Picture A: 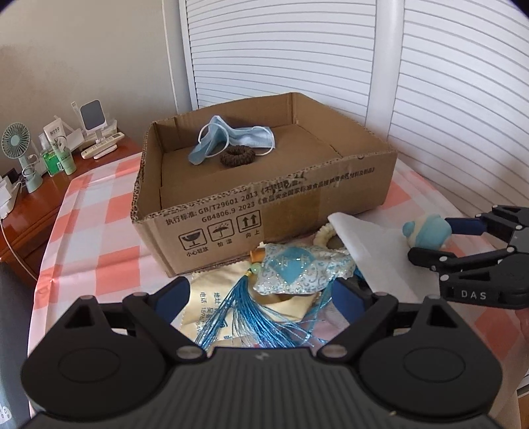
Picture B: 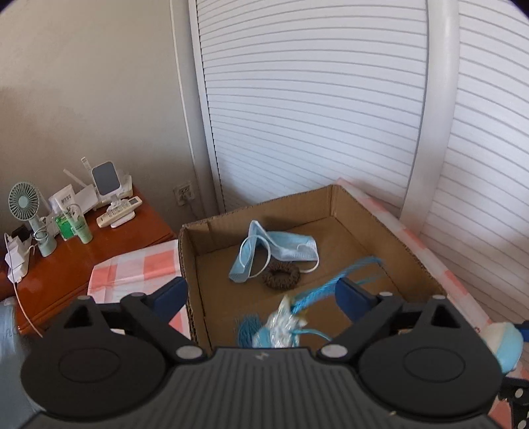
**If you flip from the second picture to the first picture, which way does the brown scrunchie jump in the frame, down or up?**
Up.

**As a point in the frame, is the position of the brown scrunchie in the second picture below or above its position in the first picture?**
Below.

